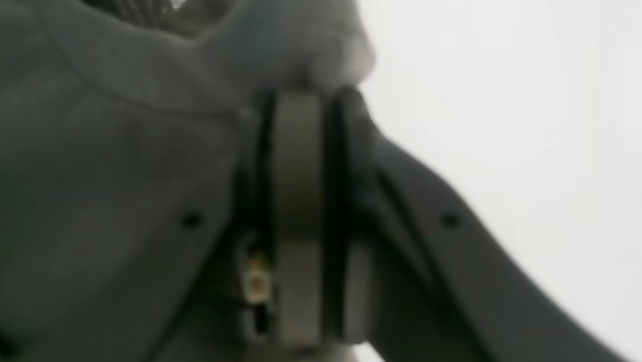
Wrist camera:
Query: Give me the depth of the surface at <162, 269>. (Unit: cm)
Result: I'd say 7.7cm.
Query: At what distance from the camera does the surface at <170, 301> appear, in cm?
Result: Close to 7.1cm.
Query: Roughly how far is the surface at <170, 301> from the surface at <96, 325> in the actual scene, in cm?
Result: I get 0.8cm.
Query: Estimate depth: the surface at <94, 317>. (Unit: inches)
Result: 2.7in, roughly.
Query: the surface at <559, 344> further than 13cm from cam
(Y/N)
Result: N
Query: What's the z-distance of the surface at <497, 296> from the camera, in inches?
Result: Roughly 2.8in from the viewpoint.
